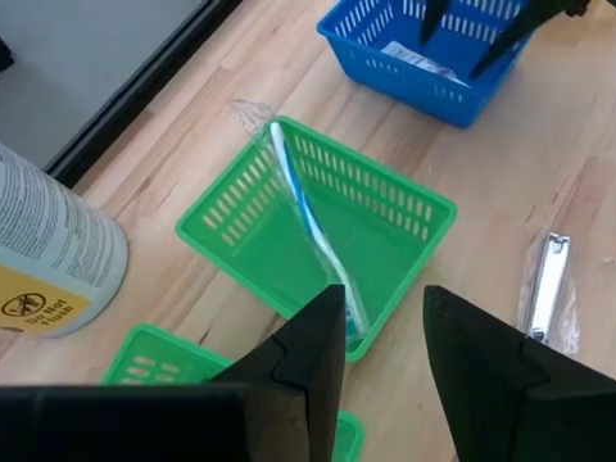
depth of pixel column 103, row 94
Options: 70in | 42in
Answer: 70in
Depth estimate for pixel column 313, row 46, please.
Options: 16in | 28in
Answer: 16in
How much is the distance from the green bin at pixel column 416, row 199 to pixel column 313, row 46?
Options: 6in | 9in
Answer: 9in
